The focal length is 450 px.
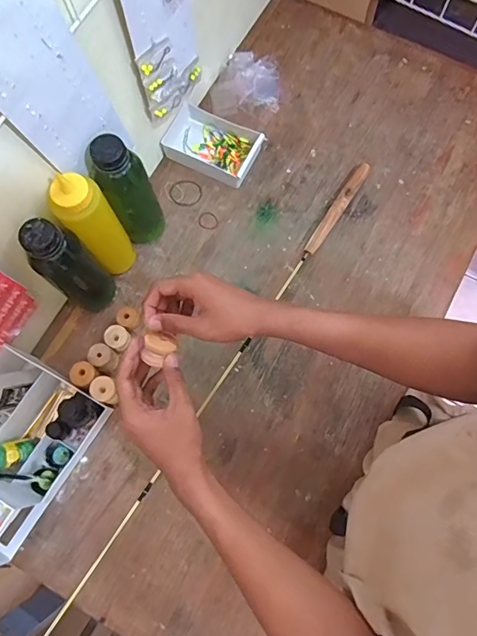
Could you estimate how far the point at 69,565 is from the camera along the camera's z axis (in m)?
0.567

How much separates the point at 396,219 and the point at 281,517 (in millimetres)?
465

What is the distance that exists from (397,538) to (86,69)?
0.513 m

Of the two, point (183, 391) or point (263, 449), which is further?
point (263, 449)

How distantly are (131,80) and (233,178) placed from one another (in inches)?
7.41

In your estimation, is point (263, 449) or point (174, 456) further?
point (263, 449)

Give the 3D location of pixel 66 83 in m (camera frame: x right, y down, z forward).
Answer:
(-0.168, -0.228, 0.450)

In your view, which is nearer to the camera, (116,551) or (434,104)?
(116,551)

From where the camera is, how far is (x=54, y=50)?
0.415 meters

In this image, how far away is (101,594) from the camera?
0.554m

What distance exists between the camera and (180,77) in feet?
1.979

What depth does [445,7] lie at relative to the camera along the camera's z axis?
2.513 ft

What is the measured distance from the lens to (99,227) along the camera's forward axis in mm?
577

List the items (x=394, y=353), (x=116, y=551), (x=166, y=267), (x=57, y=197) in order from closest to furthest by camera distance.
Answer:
1. (x=394, y=353)
2. (x=57, y=197)
3. (x=116, y=551)
4. (x=166, y=267)

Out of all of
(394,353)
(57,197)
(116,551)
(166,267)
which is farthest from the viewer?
(166,267)

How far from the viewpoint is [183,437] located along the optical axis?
0.438m

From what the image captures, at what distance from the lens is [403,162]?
0.716 metres

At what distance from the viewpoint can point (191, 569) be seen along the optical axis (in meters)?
0.567

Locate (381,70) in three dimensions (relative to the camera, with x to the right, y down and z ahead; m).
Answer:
(0.237, -0.406, 0.751)

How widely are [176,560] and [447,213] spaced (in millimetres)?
633

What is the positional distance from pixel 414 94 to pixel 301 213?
0.923ft

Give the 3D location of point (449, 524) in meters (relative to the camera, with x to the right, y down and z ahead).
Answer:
(0.141, 0.138, 0.293)

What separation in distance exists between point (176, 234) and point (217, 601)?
1.651ft
